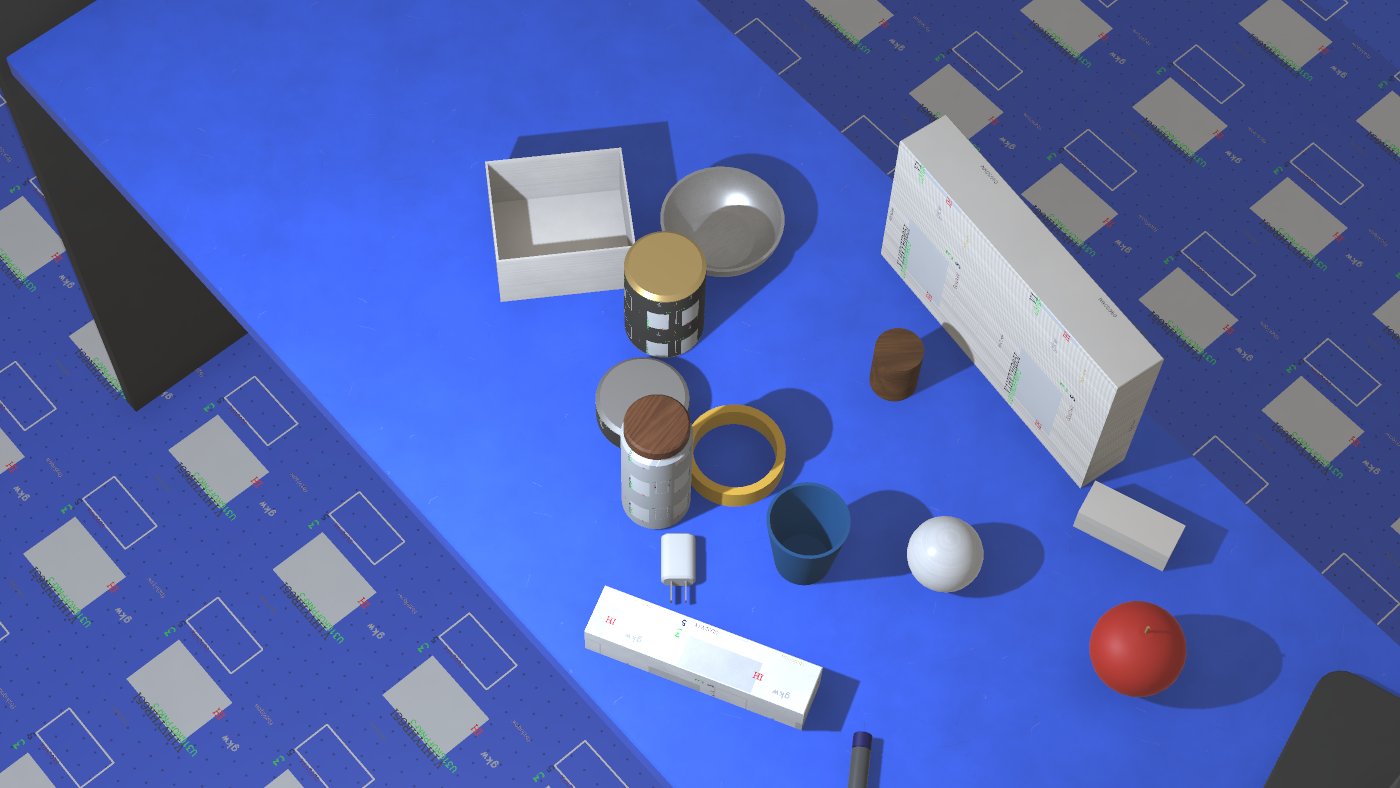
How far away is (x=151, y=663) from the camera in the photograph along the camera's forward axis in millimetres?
2855

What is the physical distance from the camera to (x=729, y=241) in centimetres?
227.8

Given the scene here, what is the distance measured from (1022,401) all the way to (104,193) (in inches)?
42.50

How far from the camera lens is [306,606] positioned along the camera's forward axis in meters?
2.894

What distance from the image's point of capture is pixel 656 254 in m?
2.146

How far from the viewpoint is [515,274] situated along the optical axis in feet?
7.238

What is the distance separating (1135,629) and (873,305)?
41.7cm

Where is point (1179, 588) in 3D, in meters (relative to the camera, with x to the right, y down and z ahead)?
(0.425, 0.172, 2.124)

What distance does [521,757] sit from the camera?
281.1cm

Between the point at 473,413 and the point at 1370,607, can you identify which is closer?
the point at 473,413

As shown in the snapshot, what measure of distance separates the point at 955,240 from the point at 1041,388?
15.2cm

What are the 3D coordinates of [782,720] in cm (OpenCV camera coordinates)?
(7.1, 27.9, 205.0)

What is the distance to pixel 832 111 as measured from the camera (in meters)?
3.253

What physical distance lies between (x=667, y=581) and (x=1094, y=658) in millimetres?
375

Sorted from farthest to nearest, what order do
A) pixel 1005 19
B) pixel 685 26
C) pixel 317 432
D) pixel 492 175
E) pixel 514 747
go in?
1. pixel 1005 19
2. pixel 317 432
3. pixel 514 747
4. pixel 685 26
5. pixel 492 175

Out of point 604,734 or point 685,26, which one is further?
point 604,734

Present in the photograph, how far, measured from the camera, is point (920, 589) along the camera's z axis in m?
2.118
